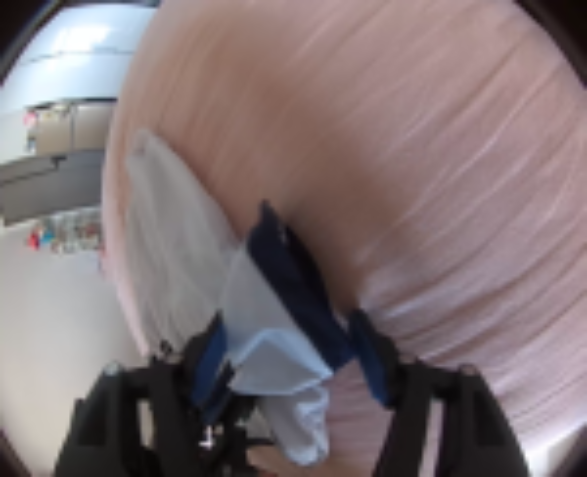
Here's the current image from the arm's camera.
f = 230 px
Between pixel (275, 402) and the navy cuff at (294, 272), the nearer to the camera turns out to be the navy cuff at (294, 272).
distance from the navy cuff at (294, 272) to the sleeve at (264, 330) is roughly 2.8 cm
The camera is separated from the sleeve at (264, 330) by 9.0 cm.
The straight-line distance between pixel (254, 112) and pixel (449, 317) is 15.2 cm.
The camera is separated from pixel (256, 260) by 9.4 cm.
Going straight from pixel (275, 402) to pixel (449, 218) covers 13.6 cm.
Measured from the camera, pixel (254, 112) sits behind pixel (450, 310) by 4.8 cm.
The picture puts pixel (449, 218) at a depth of 6.9 cm.
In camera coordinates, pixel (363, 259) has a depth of 9.6 cm.
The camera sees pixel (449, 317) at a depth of 7.3 cm.
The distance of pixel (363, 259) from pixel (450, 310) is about 4.4 cm.
